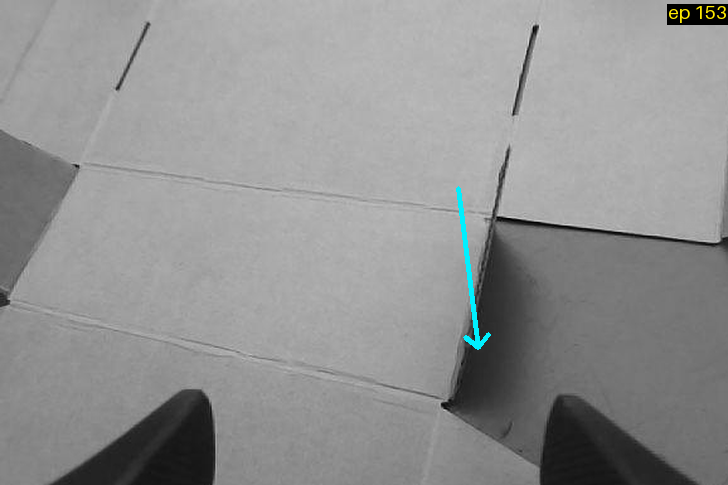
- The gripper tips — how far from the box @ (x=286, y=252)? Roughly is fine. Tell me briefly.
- About 23 cm straight-line.
